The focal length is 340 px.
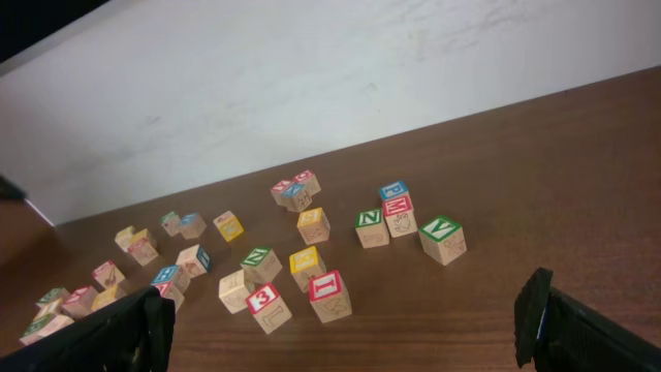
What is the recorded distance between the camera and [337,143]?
0.649 meters

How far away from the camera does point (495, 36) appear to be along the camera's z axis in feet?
1.650

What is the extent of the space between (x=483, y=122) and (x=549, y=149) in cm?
13.9

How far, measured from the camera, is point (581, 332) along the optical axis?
2.72 inches

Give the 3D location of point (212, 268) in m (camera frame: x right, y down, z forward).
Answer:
(-0.158, 0.114, 0.459)

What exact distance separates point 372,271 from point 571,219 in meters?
0.193

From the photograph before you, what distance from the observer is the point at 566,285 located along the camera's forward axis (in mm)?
257

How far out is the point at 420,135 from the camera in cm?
57.3

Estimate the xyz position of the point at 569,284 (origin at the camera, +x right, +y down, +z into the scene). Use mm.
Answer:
(187, 77, 257)

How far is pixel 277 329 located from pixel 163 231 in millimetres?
396

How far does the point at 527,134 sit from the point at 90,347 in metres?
0.517

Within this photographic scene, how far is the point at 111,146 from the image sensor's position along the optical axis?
2.485 feet

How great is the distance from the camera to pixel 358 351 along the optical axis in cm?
27.3

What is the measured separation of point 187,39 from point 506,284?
613mm

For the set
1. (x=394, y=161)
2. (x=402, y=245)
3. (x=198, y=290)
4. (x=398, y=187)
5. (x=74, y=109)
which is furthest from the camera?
(x=74, y=109)

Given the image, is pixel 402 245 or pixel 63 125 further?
pixel 63 125

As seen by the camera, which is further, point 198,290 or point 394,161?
point 394,161

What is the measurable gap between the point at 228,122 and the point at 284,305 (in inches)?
17.56

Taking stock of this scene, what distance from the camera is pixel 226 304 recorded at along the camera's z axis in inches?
14.08

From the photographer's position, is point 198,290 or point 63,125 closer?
point 198,290

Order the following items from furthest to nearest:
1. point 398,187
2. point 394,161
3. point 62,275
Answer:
point 62,275 > point 394,161 > point 398,187

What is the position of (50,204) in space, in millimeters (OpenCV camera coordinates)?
(-756, 52, 904)

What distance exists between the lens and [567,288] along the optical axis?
0.254 m
